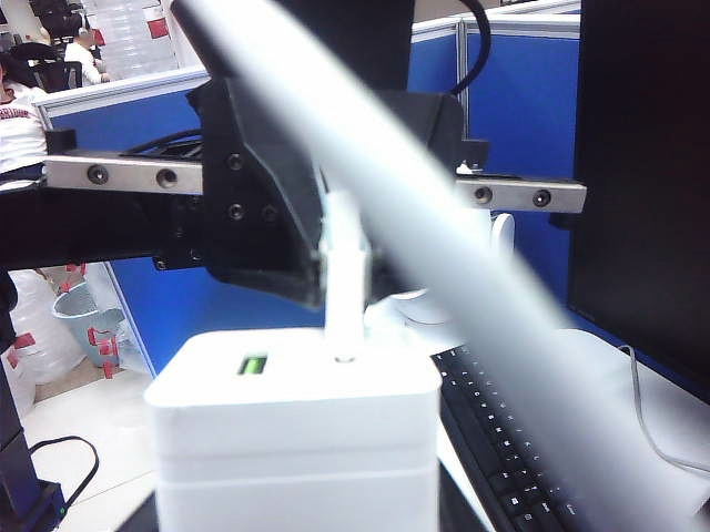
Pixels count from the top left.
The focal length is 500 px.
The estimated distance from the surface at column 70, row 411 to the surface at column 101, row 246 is 76 inches.
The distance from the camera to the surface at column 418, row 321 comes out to 31 inches.
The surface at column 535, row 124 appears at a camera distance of 28 inches.
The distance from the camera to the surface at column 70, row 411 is 74 inches.
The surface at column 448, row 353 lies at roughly 27 inches from the camera.
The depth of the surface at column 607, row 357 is 27 inches.
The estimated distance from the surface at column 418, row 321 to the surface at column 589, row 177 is 15 inches.
